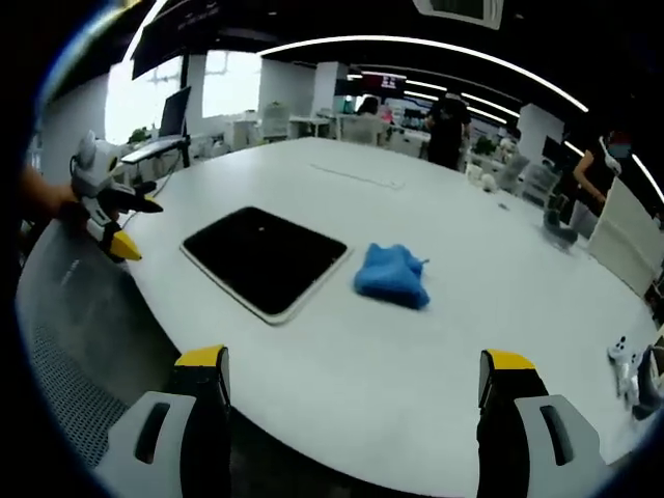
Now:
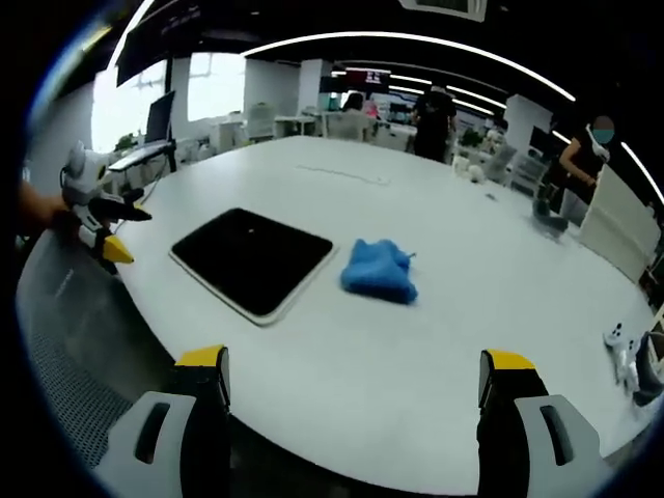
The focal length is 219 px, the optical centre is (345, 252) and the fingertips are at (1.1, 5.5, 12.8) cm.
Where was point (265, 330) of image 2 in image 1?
[275, 329]
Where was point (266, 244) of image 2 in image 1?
[277, 243]
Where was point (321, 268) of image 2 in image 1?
[334, 269]
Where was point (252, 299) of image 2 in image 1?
[264, 297]
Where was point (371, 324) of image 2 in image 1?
[382, 327]
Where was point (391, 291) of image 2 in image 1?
[403, 295]
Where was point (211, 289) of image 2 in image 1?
[222, 286]
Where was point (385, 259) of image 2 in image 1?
[398, 264]
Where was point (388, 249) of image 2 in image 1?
[401, 254]
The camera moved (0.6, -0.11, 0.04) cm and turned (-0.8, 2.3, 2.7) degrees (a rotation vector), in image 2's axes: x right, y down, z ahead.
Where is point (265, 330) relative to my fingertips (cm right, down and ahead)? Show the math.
Same point in image 1: (275, 329)
Lens distortion: small
Corrected for the turn = (275, 329) rotated by (0.8, -2.3, -2.7) degrees = (269, 330)
Parallax in x = 269 - 265 = 4 px, too small to triangulate
Depth by eye ≈ 19.8 cm
Right of the camera ≈ -8.0 cm
Down from the camera ≈ 7.7 cm
Offset = (right, down, depth) - fingertips = (-8.0, 7.7, 19.8) - (1.1, 5.5, 12.8) = (-9.1, 2.2, 7.0) cm
Between the fingers? no
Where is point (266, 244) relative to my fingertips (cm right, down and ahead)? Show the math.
Same point in image 1: (277, 243)
Lens distortion: small
Corrected for the turn = (277, 243) rotated by (0.8, -2.3, -2.7) degrees = (267, 243)
Parallax in x = 267 - 266 = 1 px, too small to triangulate
Depth by eye ≈ 29.9 cm
Right of the camera ≈ -11.4 cm
Down from the camera ≈ -1.2 cm
Offset = (right, down, depth) - fingertips = (-11.4, -1.2, 29.9) - (1.1, 5.5, 12.8) = (-12.5, -6.7, 17.1) cm
Between the fingers? no
